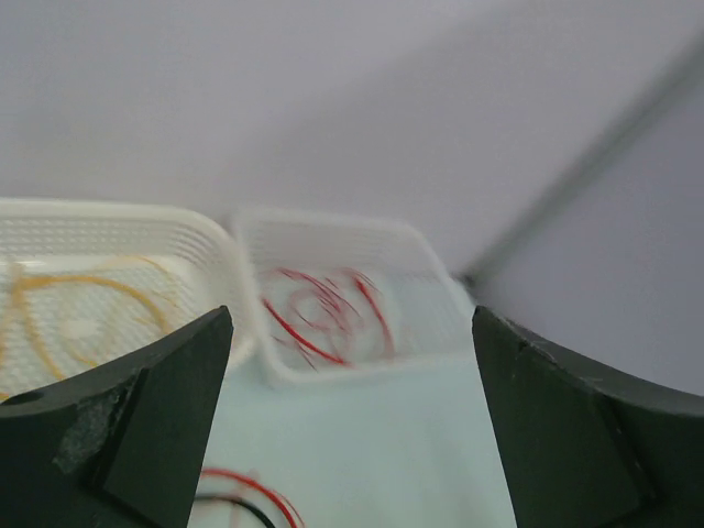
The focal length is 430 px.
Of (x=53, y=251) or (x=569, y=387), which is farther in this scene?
(x=53, y=251)

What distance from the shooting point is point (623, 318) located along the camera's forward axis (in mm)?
712

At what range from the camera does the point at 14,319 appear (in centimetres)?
45.2

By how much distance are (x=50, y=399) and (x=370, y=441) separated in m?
0.538

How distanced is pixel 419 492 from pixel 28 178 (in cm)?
59.2

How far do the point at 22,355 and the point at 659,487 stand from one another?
21.25 inches

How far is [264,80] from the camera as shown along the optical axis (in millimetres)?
463

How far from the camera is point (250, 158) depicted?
53.9 centimetres

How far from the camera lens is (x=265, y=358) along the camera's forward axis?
1.512 ft

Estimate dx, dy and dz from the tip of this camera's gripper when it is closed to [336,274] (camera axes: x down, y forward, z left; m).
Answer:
(-0.006, 0.578, 0.031)

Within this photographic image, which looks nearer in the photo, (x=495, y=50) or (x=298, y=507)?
(x=298, y=507)

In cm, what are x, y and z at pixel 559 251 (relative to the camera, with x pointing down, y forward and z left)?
(-3.0, 81.0, -38.5)

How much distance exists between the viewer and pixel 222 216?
0.601 meters

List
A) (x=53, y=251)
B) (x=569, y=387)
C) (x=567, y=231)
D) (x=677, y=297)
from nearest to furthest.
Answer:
(x=569, y=387), (x=53, y=251), (x=677, y=297), (x=567, y=231)

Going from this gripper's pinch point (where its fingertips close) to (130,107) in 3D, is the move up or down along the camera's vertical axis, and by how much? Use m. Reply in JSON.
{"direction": "up", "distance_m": 0.182}

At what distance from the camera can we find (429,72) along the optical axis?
0.522 m

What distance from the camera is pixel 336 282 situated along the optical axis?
0.716 meters

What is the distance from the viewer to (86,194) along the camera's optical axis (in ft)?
1.636

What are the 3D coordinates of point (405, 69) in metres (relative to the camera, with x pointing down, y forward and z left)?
(-0.235, 0.509, -0.059)

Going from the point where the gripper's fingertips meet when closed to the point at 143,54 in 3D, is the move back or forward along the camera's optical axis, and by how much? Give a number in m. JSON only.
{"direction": "forward", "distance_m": 0.253}

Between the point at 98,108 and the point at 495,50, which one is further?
the point at 495,50

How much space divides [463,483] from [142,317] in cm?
48.0

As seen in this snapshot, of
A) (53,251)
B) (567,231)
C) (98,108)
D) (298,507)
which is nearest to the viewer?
(98,108)

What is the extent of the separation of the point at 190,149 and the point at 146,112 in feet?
0.207

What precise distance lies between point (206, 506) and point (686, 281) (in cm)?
71.7

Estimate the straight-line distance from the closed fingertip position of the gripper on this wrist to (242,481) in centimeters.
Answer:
39.6

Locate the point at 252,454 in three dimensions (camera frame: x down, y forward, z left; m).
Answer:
(0.212, 0.483, 0.117)
